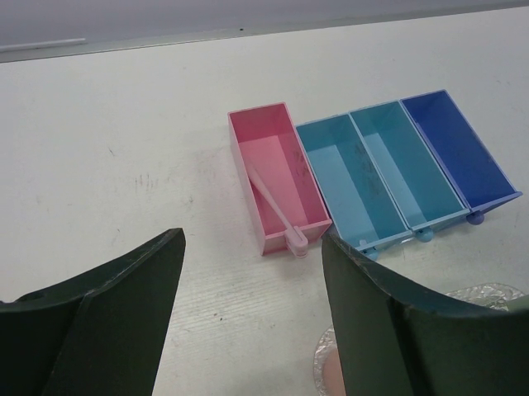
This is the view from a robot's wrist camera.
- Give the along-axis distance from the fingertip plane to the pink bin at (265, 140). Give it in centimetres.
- 27.3 centimeters
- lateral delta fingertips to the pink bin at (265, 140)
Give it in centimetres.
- Right 0.5 centimeters
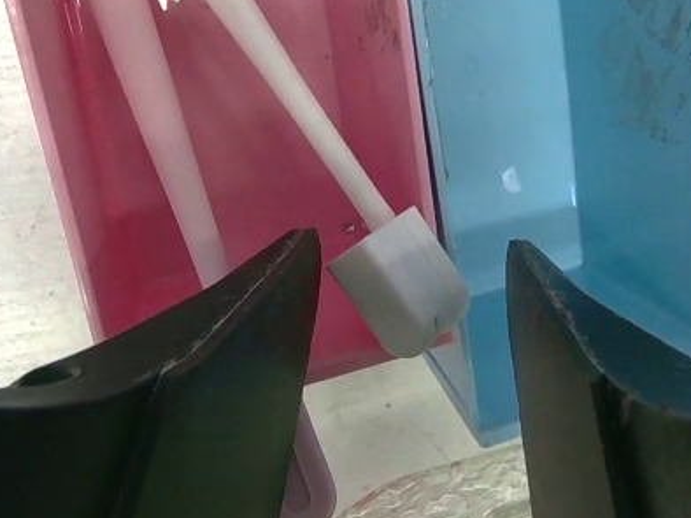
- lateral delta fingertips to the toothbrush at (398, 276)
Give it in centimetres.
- Left 0.2 centimeters
